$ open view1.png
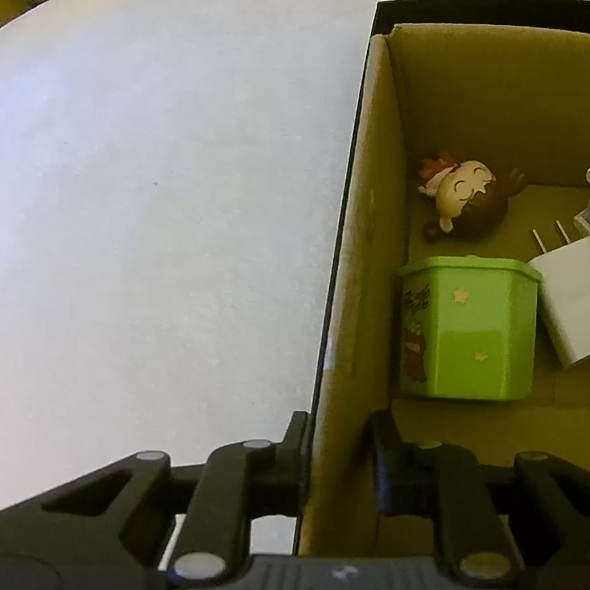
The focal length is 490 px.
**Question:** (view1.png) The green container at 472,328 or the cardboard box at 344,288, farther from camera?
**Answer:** The green container

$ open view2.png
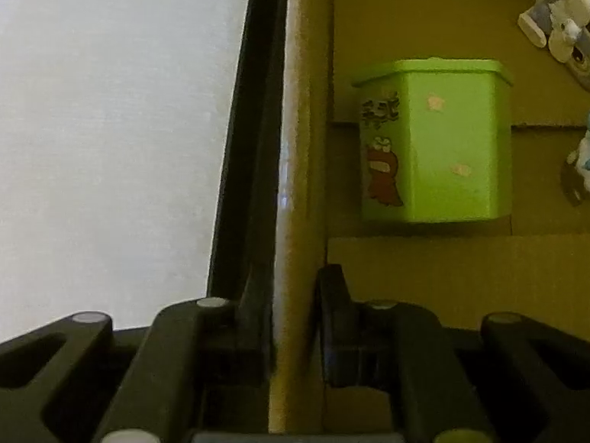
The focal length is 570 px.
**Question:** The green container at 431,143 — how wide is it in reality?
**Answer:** 4.8cm

